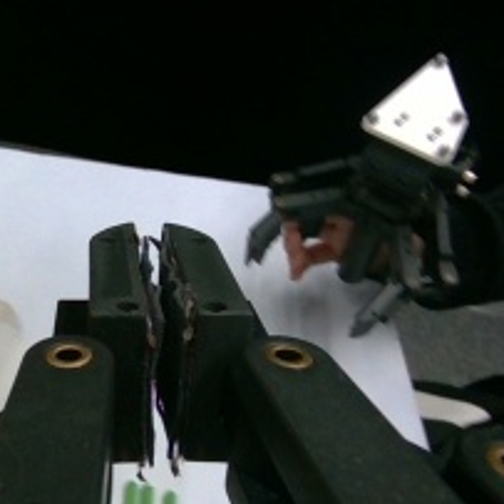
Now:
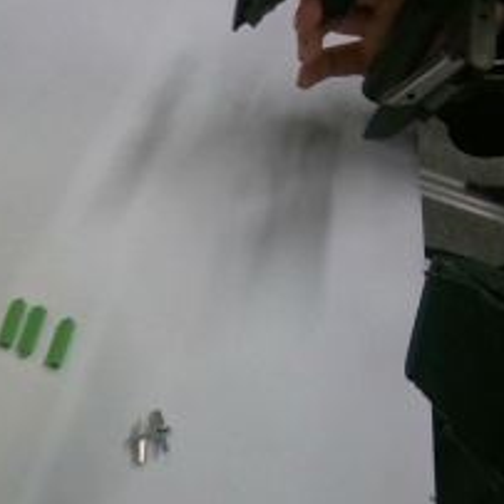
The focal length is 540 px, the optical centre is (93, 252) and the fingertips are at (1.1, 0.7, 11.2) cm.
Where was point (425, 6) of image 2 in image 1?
[368, 233]
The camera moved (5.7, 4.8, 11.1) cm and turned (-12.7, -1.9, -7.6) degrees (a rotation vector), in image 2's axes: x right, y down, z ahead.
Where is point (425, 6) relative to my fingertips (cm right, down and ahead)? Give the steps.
Match in image 1: (368, 233)
Lens distortion: small
Without the rotation = (368, 233) rotated by (12.7, 1.9, 7.6) degrees = (407, 149)
Parallax in y = 149 − 6 = 143 px
Pixels from centre = 149 − 252 = -103 px
Depth = (focal length × move down − pixels from centre × move ahead) ÷ parallax = (540 × 4.8 − (-103) × 11.1) ÷ 143 = (2592 − (-1143.3)) ÷ 143 = 3735.3 ÷ 143 = 26.1 cm
Right of the camera ≈ 16.3 cm
Down from the camera ≈ -12.1 cm
Offset = (right, down, depth) − fingertips = (16.3, -12.1, 26.1) − (1.1, 0.7, 11.2) = (15.2, -12.8, 14.9) cm
Between the fingers? no
